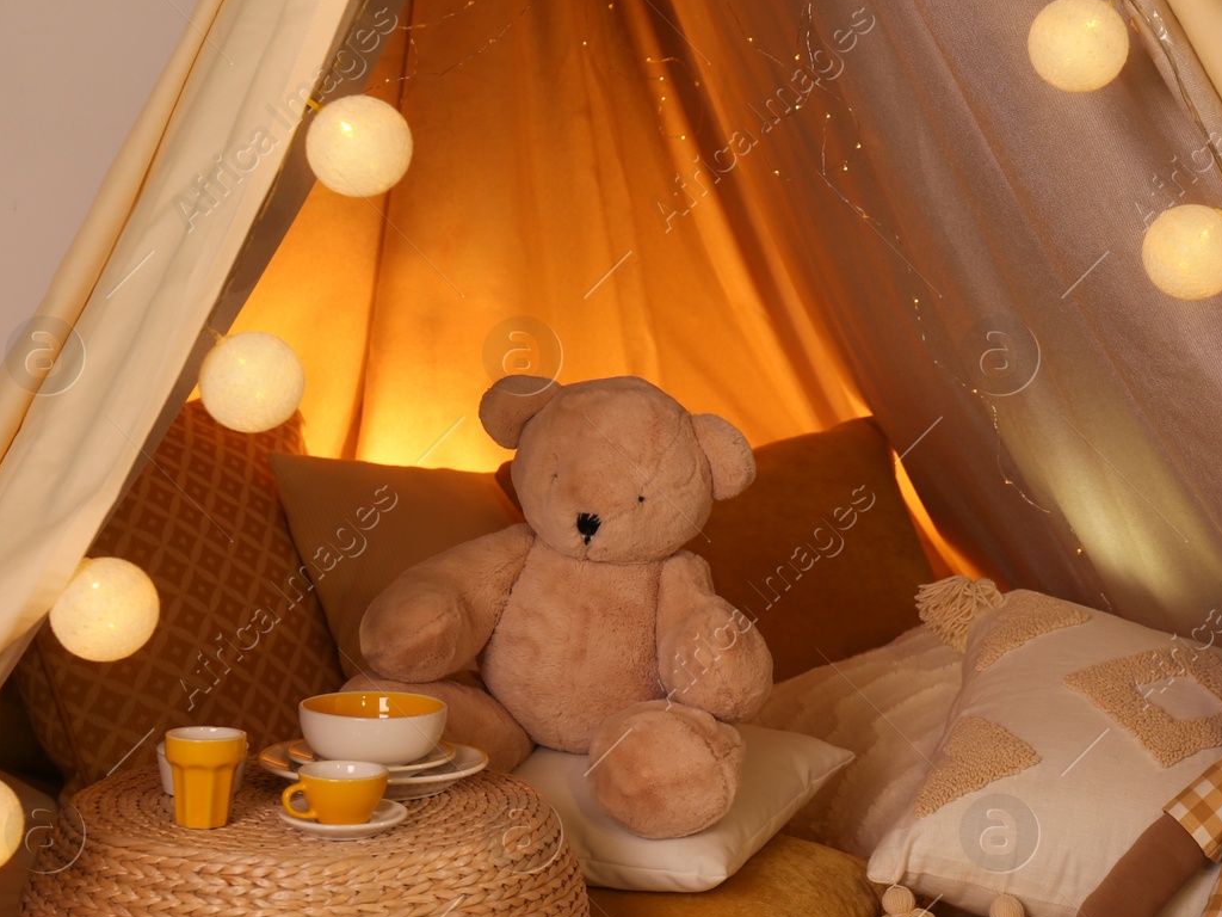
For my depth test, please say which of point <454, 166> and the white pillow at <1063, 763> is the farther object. Point <454, 166>.
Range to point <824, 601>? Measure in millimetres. 2357 mm.
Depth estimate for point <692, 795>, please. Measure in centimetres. 175.2 cm.
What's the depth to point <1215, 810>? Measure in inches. 71.9 in.
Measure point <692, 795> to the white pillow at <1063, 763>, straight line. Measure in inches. 14.0 in.
